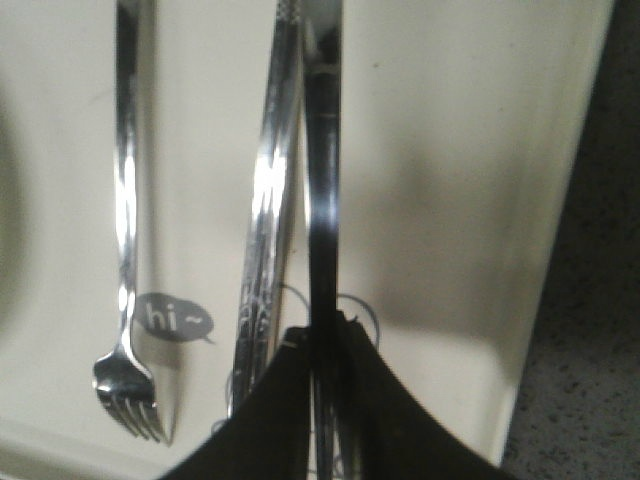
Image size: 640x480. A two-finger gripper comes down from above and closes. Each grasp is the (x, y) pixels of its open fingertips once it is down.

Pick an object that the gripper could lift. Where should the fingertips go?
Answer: [[86, 374], [191, 376]]

